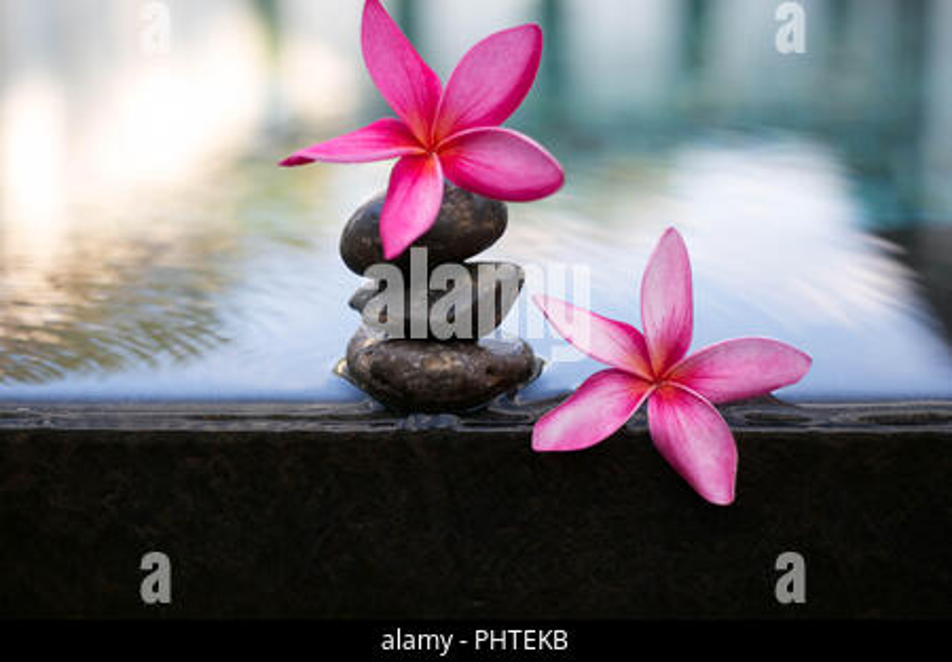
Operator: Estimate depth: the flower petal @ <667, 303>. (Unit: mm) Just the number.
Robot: 414
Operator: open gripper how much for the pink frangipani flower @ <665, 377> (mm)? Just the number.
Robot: 75
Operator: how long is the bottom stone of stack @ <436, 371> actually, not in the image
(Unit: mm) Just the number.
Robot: 56
